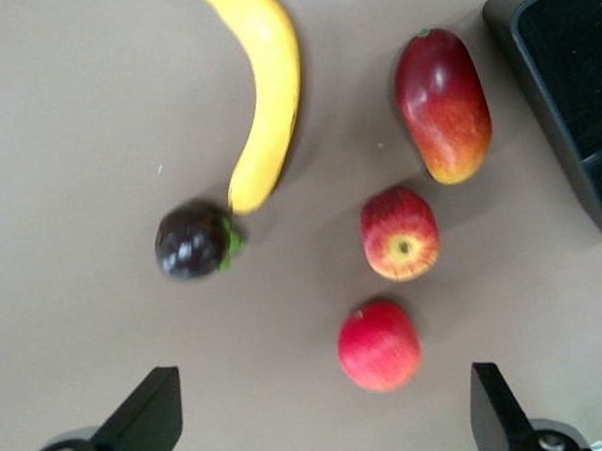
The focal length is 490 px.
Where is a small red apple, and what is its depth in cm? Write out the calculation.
Location: (379, 349)
Edge pixels: (355, 313), (402, 384)
Span in pixels = √((402 − 355)² + (384 − 313)²) = 85 px
True span ≈ 7.6 cm
Depth = focal length × true span ÷ span in pixels = 490 × 7.6 ÷ 85 = 43.8 cm
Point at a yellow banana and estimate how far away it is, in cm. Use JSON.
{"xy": [252, 14], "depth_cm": 34.1}
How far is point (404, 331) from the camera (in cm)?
45.0
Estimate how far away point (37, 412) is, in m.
0.522
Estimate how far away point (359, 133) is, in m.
0.415
